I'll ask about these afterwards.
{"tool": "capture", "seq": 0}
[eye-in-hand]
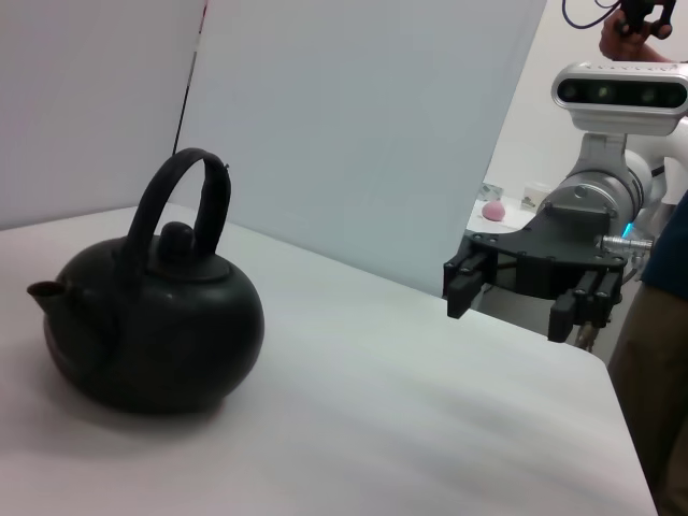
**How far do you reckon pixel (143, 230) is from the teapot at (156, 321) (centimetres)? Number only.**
5.2

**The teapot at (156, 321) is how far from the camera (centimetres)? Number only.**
36.7

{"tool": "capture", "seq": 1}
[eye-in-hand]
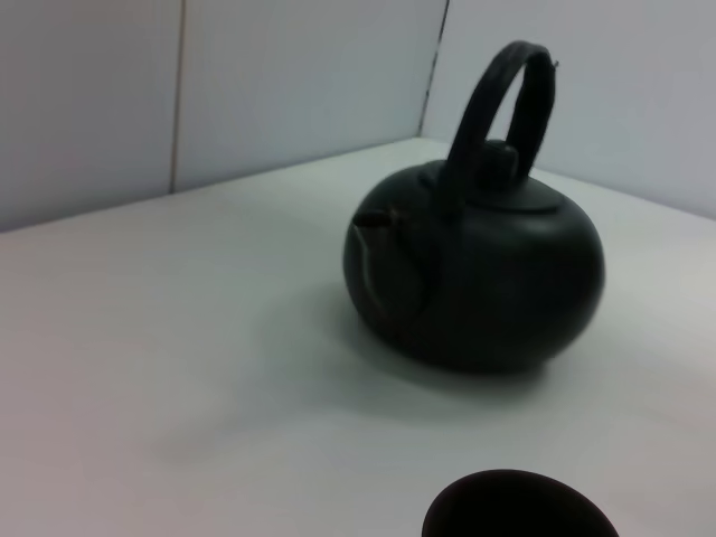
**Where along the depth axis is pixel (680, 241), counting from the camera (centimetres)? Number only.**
60.7

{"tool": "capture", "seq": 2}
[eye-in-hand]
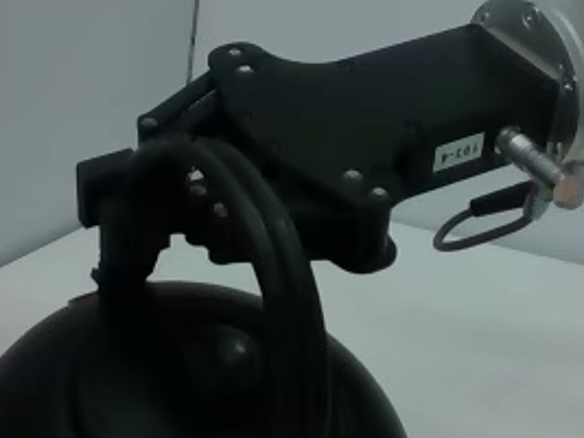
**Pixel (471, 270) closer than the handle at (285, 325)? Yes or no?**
No

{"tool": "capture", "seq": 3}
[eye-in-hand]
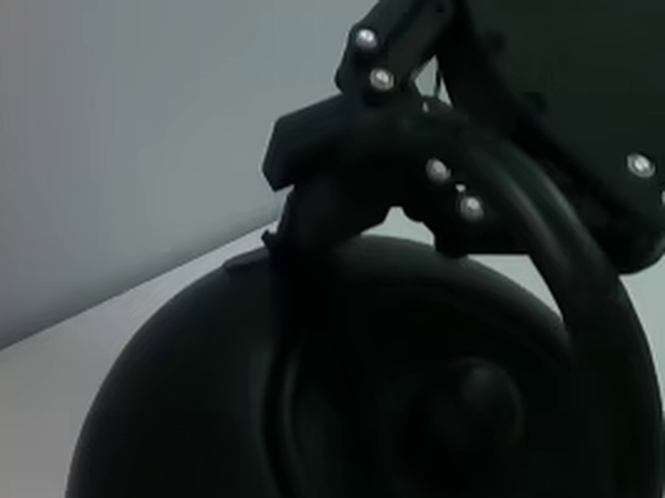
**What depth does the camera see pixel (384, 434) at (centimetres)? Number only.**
28.1

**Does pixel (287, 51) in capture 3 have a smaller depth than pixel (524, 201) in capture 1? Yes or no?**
No

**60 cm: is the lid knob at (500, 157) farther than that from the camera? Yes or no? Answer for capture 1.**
No

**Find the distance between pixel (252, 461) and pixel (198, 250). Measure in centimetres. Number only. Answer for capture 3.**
45.4

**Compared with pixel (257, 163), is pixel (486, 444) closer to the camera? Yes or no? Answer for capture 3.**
Yes

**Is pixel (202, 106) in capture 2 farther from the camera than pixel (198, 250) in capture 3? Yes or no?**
No

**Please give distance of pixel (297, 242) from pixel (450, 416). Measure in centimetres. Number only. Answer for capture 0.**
41.5

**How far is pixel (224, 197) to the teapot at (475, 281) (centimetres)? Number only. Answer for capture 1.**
27.6

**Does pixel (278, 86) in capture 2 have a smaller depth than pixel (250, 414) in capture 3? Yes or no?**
No

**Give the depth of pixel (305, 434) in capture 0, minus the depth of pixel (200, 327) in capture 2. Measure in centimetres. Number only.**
7.4

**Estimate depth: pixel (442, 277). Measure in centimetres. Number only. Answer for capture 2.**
80.2

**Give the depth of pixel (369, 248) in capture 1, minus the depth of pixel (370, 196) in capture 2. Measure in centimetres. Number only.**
-5.8

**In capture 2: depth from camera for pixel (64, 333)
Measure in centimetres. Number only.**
35.1

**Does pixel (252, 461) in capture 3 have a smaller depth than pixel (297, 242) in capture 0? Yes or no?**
Yes

